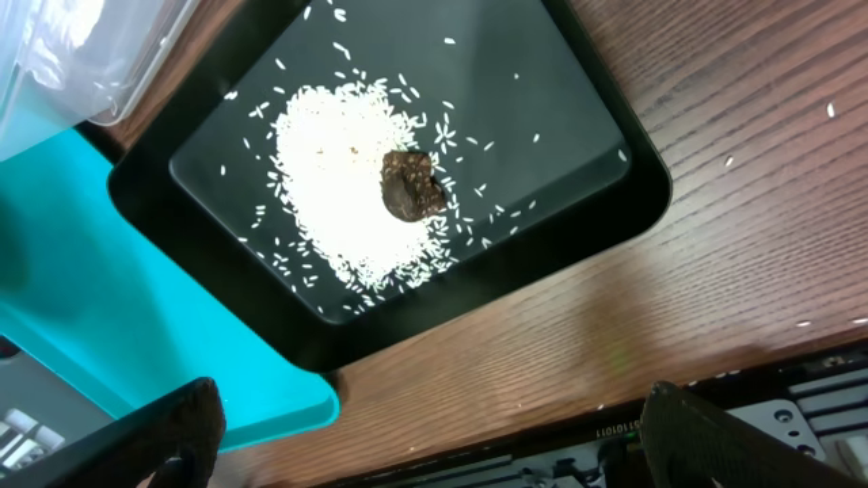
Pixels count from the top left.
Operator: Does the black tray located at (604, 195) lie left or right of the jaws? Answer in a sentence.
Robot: Pretty sure it's right.
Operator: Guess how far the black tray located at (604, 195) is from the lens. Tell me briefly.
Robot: About 23.9 cm.
